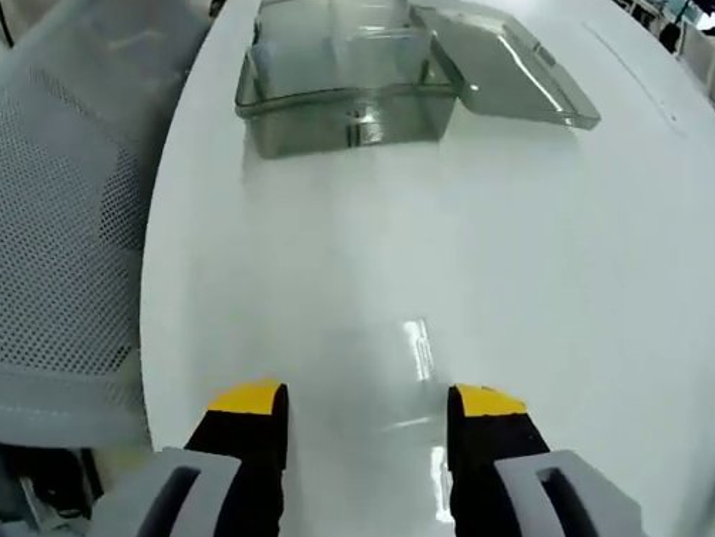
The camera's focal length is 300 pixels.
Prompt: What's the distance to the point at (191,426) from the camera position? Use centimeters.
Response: 12.0 centimeters

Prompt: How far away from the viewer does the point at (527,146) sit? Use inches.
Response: 6.6 inches

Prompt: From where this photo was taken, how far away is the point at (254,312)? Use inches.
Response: 5.4 inches

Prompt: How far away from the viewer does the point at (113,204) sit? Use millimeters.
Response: 151 millimeters

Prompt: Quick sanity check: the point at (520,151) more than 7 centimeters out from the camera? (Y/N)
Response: Y

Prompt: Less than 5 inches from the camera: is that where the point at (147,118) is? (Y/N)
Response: N

